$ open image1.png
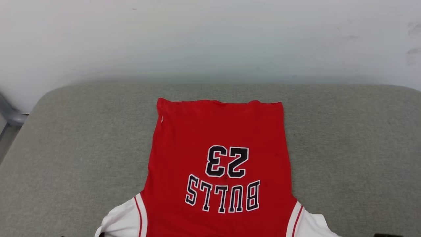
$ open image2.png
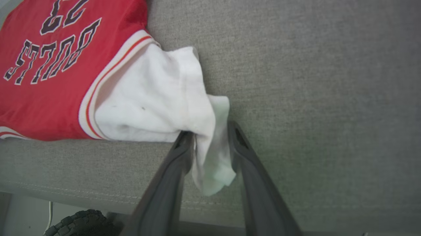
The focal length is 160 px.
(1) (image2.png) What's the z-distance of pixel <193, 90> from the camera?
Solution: about 4.2 inches
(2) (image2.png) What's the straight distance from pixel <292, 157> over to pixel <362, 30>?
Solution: about 4.1 inches
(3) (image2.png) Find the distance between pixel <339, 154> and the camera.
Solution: about 4.0 inches
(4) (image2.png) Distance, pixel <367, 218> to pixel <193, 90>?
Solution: about 5.5 inches
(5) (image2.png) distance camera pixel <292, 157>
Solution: about 4.2 inches
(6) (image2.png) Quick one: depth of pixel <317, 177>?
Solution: about 4.1 inches
